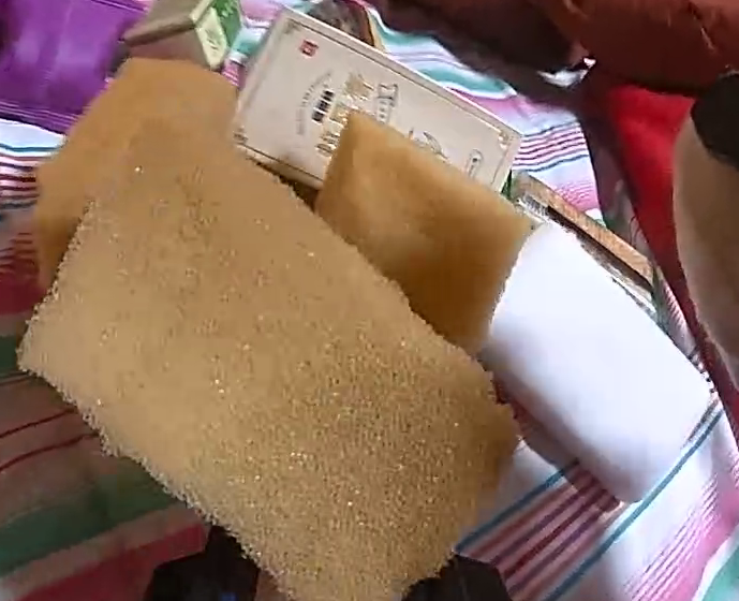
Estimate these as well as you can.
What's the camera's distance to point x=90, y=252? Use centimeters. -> roughly 7.8 centimeters
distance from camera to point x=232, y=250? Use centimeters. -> roughly 8.3 centimeters
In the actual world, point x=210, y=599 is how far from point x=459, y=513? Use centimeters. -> roughly 3.6 centimeters
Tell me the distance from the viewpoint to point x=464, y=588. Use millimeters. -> roughly 87 millimeters
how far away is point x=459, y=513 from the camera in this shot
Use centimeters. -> roughly 8.7 centimeters
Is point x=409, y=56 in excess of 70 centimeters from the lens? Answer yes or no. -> no
